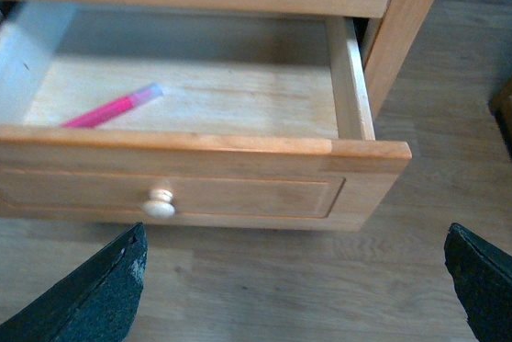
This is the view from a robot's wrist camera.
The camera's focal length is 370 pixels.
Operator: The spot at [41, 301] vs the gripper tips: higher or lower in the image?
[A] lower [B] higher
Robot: A
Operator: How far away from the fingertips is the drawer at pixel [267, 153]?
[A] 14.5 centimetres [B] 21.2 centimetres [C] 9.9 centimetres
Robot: A
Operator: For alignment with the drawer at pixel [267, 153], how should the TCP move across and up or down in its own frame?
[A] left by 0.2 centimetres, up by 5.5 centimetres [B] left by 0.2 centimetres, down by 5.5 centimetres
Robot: B
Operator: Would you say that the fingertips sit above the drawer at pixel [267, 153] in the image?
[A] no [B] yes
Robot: A
